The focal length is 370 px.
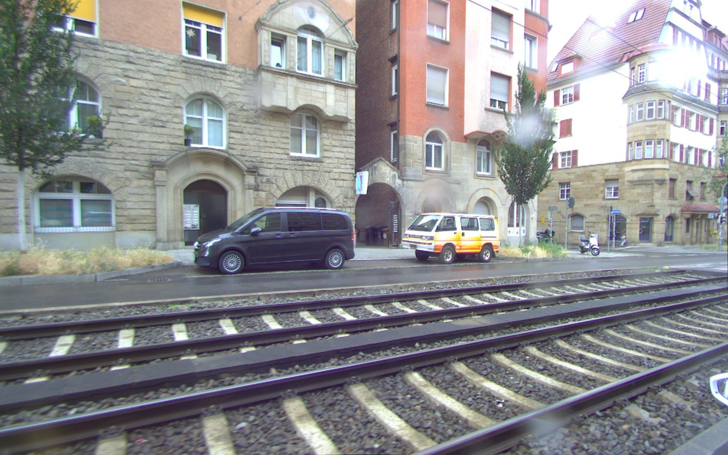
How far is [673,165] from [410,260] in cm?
3506

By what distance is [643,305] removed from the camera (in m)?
7.86

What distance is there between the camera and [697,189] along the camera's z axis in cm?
3880

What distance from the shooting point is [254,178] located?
1535 centimetres

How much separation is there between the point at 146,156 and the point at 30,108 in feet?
14.4

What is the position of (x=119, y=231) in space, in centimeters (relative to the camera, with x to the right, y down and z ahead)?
(-863, 3, 1301)

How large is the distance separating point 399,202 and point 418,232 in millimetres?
5202

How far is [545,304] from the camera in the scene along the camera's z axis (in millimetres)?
6968

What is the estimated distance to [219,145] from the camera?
1491 centimetres

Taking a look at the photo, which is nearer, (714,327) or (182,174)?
(714,327)

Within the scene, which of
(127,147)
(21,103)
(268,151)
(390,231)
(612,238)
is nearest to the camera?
(21,103)

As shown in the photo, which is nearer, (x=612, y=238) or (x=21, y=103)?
(x=21, y=103)

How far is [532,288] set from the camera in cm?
964

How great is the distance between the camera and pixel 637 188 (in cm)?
3382

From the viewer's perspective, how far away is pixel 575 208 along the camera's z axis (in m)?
38.8

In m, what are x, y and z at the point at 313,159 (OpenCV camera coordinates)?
(-2.36, -3.01, 16.61)

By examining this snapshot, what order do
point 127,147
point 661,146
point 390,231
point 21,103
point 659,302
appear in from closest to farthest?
1. point 659,302
2. point 21,103
3. point 127,147
4. point 390,231
5. point 661,146

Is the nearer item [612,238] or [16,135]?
[16,135]

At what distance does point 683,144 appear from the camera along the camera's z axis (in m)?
36.1

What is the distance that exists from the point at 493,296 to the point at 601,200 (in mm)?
34852

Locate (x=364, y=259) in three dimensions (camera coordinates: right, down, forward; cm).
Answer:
(-7, 109, 1439)

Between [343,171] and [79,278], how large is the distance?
11.0m

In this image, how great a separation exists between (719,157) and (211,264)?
141 ft
